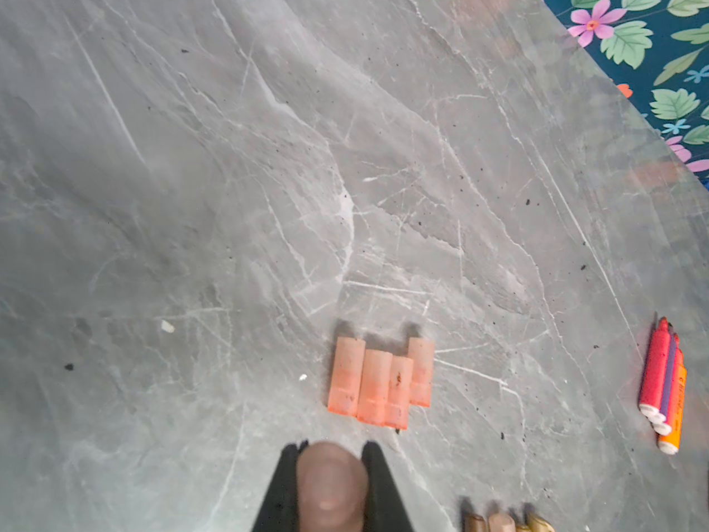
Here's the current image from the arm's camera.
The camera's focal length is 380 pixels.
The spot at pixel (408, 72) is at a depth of 27 centimeters.
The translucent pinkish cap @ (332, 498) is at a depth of 8 centimeters.
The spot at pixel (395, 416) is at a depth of 21 centimeters.
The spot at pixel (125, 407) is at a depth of 15 centimeters.
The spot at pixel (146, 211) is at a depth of 16 centimeters.
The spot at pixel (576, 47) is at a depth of 44 centimeters.
